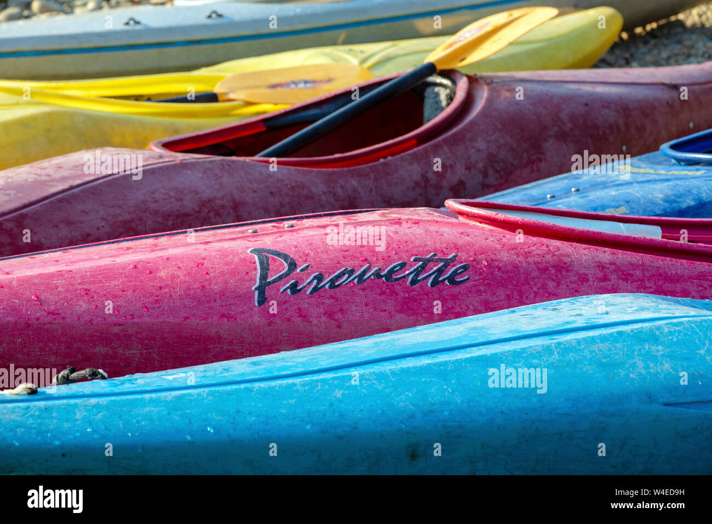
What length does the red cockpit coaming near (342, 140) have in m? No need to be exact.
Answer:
0.8 m
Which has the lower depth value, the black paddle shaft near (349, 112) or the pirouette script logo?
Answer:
the pirouette script logo
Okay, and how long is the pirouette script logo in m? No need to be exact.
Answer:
0.4 m
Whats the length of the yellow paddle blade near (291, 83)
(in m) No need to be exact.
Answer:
0.5 m
